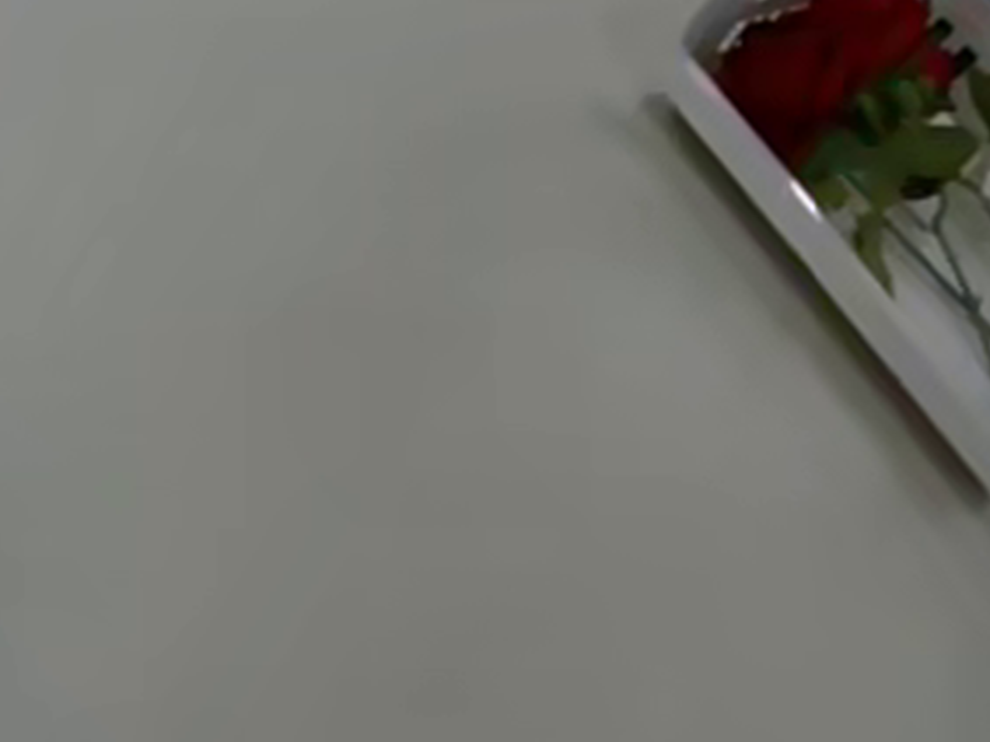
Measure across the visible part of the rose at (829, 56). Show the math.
True span: about 6.9 cm
Endpoints: (802, 1), (853, 105)
Span in the image = sqrt((853 - 802)^2 + (105 - 1)^2) = 116 px
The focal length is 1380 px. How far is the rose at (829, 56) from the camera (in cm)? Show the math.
Distance from the camera = focal length * true span / span in the image = 1380 * 6.9 / 116 = 82.1 cm
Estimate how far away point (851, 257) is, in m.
0.746
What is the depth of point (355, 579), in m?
0.485
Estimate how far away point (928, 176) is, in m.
0.850
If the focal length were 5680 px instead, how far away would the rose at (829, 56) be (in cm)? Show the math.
Distance from the camera = focal length * true span / span in the image = 5680 * 6.9 / 116 = 337.9 cm
